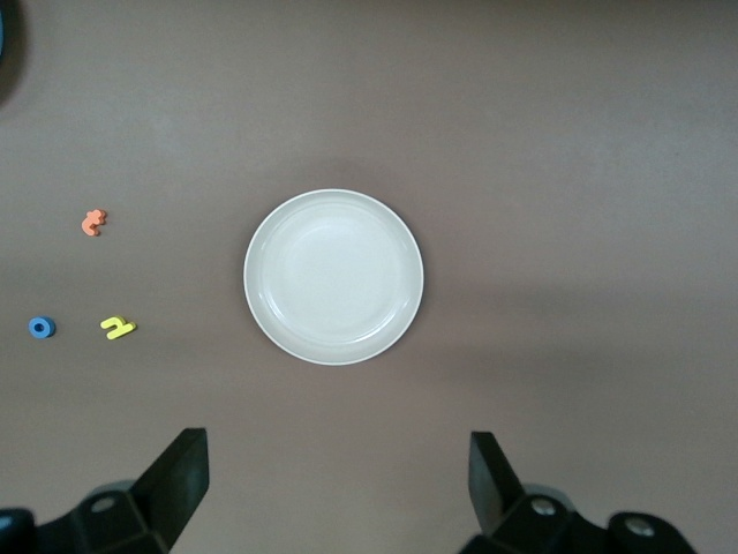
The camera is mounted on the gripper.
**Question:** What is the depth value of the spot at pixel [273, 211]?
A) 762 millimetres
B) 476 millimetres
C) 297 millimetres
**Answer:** B

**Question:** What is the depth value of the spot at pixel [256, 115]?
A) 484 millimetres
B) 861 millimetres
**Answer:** A

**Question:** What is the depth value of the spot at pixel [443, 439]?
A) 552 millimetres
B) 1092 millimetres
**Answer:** A

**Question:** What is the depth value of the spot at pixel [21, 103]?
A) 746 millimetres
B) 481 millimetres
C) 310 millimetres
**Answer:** B

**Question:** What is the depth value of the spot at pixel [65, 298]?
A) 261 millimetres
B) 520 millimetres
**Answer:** B

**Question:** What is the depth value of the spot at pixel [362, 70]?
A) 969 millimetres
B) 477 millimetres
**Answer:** B

